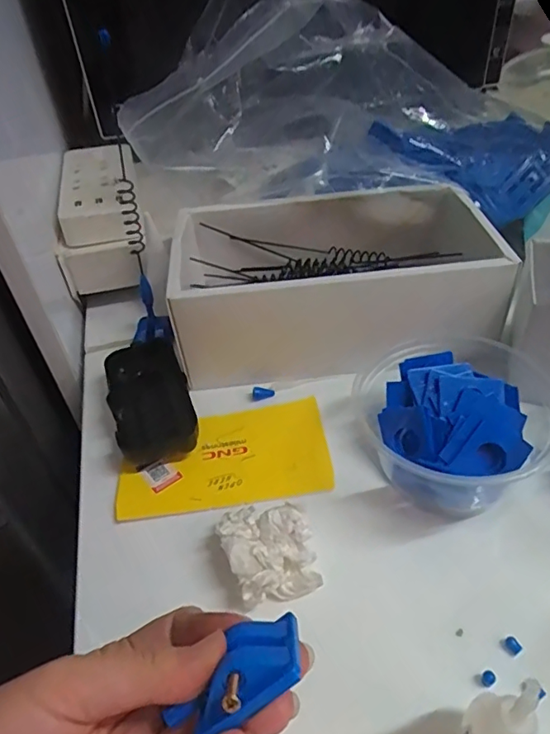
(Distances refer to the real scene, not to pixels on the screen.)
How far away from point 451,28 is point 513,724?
0.613 meters

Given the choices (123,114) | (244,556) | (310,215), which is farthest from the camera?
(310,215)

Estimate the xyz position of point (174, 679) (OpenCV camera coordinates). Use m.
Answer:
(-0.036, 0.112, 0.191)

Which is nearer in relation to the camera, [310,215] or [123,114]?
[123,114]

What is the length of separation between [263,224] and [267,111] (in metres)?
0.127

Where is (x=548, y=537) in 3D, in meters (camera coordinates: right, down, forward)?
(0.153, 0.094, 0.285)

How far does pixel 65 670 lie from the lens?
19.3cm

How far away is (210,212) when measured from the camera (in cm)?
42.7

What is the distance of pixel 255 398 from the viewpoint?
38.6 centimetres

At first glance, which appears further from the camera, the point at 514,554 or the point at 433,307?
the point at 433,307

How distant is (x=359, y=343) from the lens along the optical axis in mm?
371

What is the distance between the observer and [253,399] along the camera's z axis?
0.386m

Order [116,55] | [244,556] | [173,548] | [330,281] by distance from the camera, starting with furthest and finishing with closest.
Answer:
[116,55] > [330,281] > [173,548] > [244,556]

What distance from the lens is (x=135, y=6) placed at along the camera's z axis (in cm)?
50.5

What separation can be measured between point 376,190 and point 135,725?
0.388 meters

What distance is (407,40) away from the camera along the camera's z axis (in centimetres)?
48.3

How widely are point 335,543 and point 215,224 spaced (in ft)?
0.895

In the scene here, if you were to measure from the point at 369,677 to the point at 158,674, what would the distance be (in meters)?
0.109

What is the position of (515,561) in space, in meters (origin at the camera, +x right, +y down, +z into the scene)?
(0.130, 0.105, 0.278)

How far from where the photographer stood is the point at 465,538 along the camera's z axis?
0.291 m

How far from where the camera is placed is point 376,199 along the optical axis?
16.91 inches

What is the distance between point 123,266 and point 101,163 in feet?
0.442

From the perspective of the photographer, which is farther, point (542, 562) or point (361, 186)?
point (361, 186)
